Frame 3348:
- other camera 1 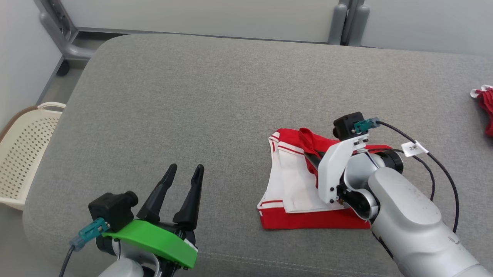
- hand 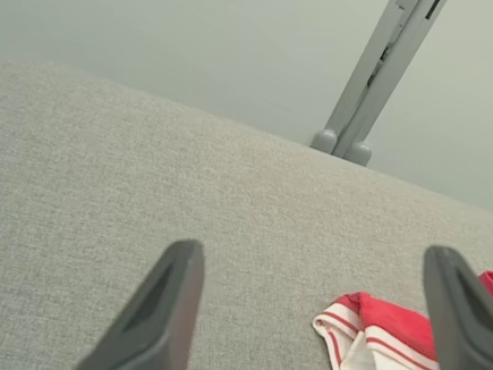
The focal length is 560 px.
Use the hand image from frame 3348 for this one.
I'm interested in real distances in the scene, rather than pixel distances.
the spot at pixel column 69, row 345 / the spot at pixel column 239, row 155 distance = 24.5 cm
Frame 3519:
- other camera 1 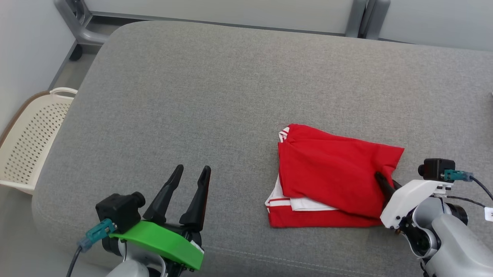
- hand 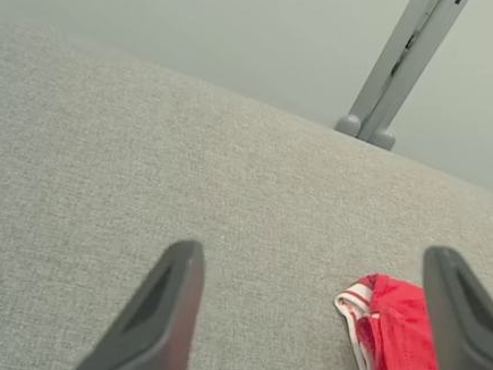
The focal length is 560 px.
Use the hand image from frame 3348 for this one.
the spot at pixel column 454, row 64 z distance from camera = 87.8 cm
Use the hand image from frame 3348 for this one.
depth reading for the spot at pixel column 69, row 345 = 26.7 cm
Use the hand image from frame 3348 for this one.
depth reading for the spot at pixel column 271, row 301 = 33.5 cm
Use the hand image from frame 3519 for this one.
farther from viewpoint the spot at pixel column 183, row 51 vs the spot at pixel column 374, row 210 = The spot at pixel column 183, row 51
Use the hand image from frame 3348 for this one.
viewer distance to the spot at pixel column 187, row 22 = 83.8 cm
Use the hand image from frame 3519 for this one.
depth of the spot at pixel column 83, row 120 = 38.9 cm
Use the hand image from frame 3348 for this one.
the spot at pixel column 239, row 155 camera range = 47.5 cm
